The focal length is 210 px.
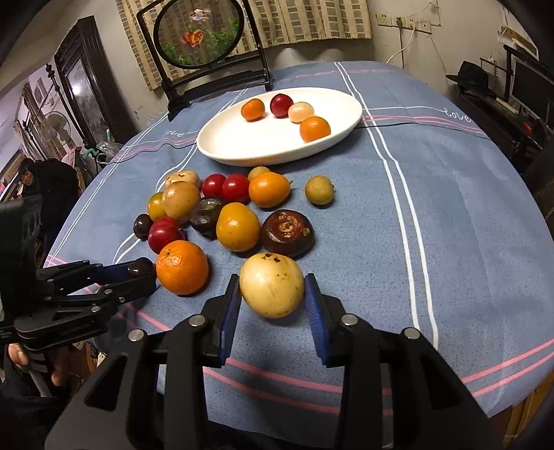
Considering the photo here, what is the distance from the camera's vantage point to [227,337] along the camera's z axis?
7.5 centimetres

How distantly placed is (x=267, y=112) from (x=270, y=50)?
3.131 ft

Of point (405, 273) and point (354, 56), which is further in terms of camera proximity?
point (354, 56)

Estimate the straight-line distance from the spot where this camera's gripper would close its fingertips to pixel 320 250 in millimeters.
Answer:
53

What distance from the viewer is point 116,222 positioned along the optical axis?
0.27 meters

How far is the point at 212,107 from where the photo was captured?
0.49m

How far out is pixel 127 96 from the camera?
1.18 meters

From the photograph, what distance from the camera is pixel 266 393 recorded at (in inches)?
3.88

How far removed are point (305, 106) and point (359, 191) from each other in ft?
0.59

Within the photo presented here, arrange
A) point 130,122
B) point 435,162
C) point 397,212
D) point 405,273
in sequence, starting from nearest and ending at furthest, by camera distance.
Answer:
1. point 405,273
2. point 397,212
3. point 435,162
4. point 130,122

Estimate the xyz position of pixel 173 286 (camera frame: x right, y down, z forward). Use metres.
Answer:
(-0.079, 0.046, 0.149)

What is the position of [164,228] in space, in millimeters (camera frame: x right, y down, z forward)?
(-104, 2, 182)

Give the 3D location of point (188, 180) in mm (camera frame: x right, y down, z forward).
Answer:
(-105, -56, 241)

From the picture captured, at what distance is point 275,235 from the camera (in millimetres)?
161

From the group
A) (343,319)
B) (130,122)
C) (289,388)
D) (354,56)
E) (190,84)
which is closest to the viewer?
(343,319)

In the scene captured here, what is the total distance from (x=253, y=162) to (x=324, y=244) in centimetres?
12.2

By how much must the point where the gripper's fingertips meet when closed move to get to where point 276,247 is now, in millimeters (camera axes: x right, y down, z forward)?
(0, -21, 29)

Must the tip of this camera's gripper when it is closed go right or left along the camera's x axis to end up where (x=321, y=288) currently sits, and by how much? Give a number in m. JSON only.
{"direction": "right", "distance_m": 0.033}

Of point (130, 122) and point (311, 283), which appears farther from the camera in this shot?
point (130, 122)

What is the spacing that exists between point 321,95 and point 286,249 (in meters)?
0.32

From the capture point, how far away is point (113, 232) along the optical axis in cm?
25.7

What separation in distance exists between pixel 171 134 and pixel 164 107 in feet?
3.96

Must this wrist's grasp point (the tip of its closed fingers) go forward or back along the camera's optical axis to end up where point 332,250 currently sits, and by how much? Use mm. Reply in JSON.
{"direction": "forward", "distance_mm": 33}

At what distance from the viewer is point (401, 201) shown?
171mm

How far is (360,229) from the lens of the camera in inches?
6.60

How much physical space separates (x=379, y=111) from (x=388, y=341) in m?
0.34

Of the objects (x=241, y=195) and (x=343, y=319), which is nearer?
(x=343, y=319)
